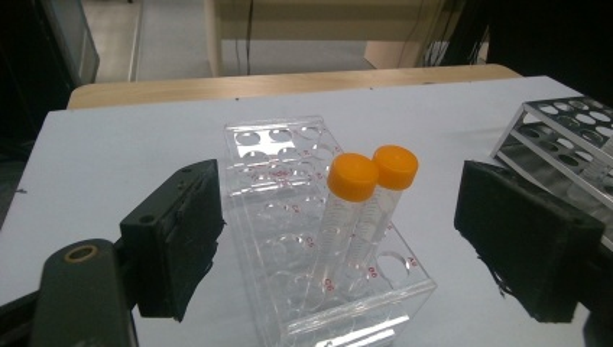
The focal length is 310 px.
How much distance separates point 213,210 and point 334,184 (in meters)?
0.060

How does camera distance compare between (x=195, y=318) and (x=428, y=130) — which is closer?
(x=195, y=318)

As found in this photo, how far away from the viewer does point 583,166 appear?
0.298m

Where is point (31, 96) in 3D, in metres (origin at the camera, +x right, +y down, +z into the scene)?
(-0.973, -0.274, 1.100)

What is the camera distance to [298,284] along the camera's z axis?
149 millimetres

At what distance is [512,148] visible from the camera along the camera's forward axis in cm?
35.4

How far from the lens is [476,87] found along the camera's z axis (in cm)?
51.8

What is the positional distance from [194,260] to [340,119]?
0.337m

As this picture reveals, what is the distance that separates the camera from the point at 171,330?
0.624 ft

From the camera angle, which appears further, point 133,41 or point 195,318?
point 133,41

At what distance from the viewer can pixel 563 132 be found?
0.296 meters

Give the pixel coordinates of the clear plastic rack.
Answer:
(318, 239)

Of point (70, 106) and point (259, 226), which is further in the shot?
point (70, 106)

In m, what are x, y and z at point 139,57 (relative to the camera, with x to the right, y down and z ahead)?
(-1.085, -0.758, 2.027)

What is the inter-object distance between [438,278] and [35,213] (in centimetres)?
31.5

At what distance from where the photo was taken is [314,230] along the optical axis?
0.571ft

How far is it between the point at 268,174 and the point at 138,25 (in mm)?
2846

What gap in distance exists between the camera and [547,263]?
0.226ft
